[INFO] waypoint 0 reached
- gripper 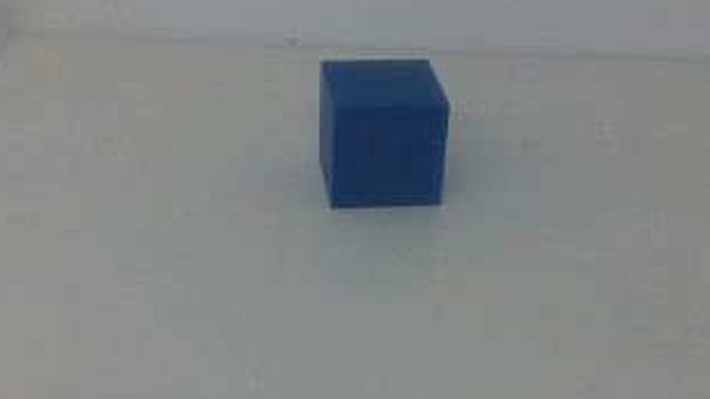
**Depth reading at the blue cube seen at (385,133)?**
I'd estimate 45.1 centimetres.

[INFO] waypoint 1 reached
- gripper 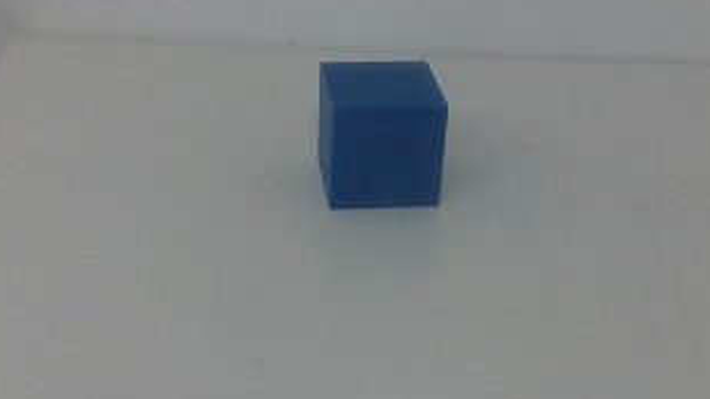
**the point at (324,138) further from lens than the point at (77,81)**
Nope

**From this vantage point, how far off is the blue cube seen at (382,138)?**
About 45.4 centimetres from the camera.

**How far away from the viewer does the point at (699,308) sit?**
Looks like 41.7 centimetres.

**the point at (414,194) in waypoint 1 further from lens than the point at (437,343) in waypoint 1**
Yep

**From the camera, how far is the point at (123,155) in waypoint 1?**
It's 51.7 centimetres away.

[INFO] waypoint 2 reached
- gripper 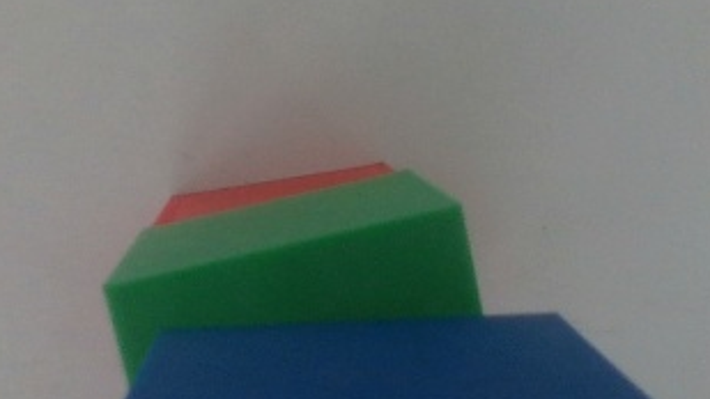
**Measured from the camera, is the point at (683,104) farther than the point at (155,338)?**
Yep

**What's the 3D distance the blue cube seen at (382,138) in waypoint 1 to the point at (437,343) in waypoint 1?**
approx 10.3 centimetres

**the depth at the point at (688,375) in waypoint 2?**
25.4 centimetres from the camera.

